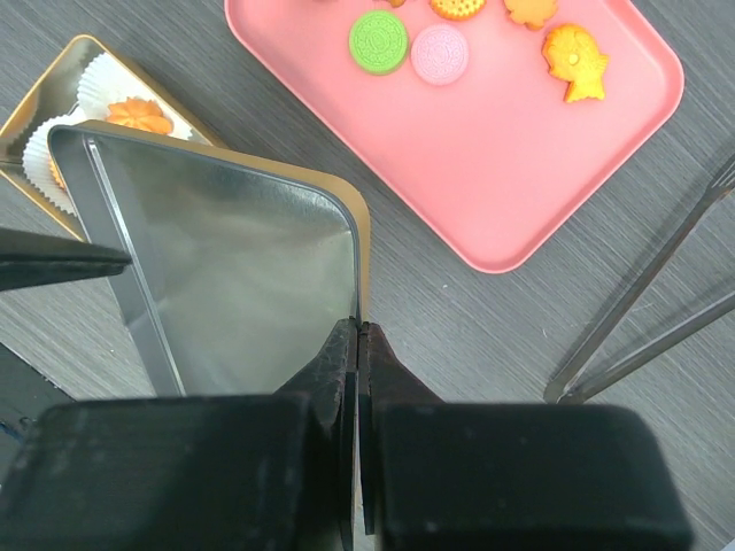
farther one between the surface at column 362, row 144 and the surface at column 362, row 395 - The surface at column 362, row 144
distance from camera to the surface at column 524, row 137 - 35.4 cm
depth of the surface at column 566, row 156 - 35.6 cm
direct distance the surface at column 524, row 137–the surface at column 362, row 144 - 12.8 cm
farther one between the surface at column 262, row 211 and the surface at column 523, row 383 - The surface at column 523, row 383
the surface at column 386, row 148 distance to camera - 35.4 cm
